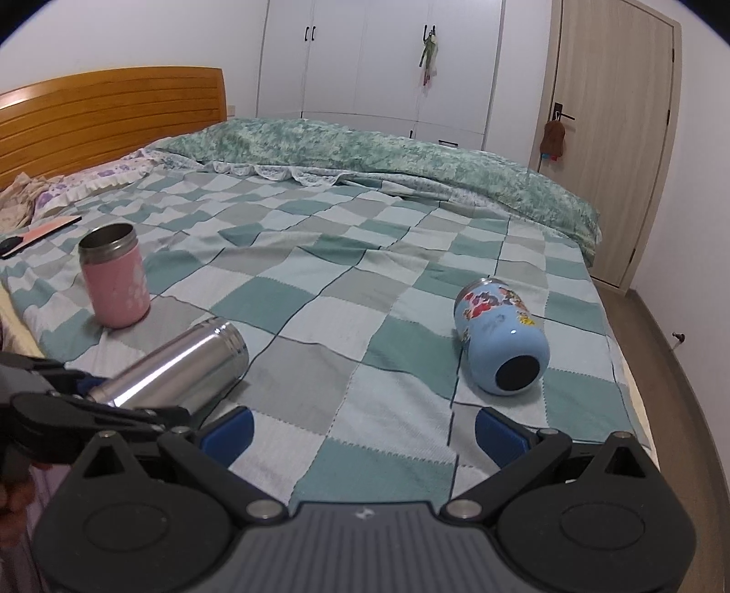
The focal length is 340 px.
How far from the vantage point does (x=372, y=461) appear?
0.770 ft

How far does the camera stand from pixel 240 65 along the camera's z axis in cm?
176.8

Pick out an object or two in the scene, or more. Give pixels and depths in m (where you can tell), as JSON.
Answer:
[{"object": "door", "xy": [612, 137], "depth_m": 1.386}, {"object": "wooden headboard", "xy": [105, 114]}, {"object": "rolled green quilt", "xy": [365, 151], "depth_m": 0.986}, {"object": "steel cup", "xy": [182, 365], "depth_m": 0.229}, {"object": "checkered bedspread", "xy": [347, 292], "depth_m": 0.450}]

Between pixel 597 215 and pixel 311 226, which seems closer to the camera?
pixel 311 226

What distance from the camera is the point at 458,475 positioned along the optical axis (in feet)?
0.71

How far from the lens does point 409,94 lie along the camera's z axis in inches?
68.78

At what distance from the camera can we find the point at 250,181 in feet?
3.08

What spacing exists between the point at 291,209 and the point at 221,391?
54.9 centimetres

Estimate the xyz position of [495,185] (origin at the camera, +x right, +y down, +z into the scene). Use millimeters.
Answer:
(368, -411, 862)

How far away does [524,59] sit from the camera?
53.59 inches

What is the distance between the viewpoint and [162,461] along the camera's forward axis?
0.08 m

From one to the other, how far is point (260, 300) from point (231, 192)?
2.088 ft

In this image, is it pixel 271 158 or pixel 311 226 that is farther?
pixel 271 158

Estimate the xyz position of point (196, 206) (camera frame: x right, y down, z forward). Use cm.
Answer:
(-42.6, -30.7, 73.4)

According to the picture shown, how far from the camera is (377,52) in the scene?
1.65 m

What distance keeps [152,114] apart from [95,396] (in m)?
1.90

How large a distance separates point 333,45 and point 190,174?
1640 millimetres

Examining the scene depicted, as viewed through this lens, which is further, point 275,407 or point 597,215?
point 597,215
